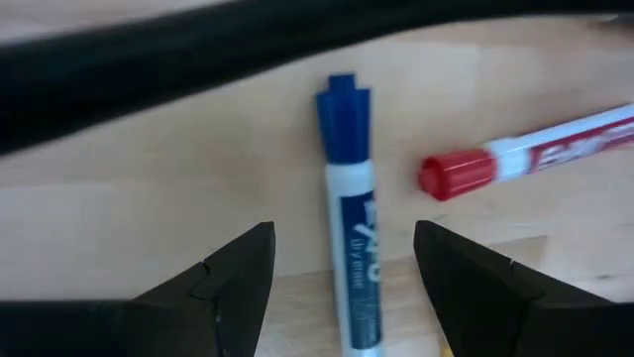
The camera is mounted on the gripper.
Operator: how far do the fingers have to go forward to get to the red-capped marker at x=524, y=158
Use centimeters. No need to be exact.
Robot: Depth-wise, along the approach, the red-capped marker at x=524, y=158 lies in front of the fingers by 2 cm.
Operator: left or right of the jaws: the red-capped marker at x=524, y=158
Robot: For alignment with the red-capped marker at x=524, y=158, the direction of travel is right.
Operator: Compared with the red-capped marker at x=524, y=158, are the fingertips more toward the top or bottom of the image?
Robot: The fingertips are closer to the bottom edge than the red-capped marker at x=524, y=158.
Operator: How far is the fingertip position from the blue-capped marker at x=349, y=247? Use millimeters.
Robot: The blue-capped marker at x=349, y=247 is located 4 mm from the end effector's fingertips.
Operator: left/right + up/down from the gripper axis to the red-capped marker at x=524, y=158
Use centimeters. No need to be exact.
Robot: The alignment correction needed for the red-capped marker at x=524, y=158 in the tool frame is 7 cm right and 2 cm up.
